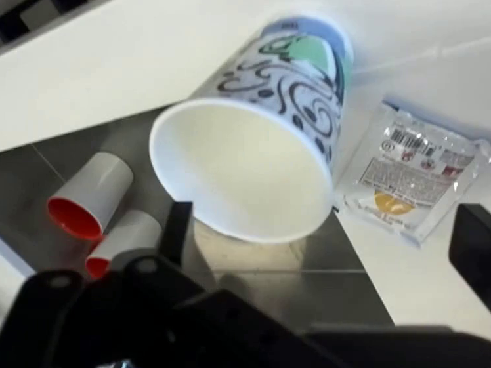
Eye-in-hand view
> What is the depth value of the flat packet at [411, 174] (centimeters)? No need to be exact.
31 centimeters
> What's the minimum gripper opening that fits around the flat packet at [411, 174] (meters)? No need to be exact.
0.07 meters
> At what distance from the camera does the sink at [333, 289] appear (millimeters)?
711 millimeters
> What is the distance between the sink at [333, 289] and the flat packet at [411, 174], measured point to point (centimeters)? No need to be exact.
44 centimeters
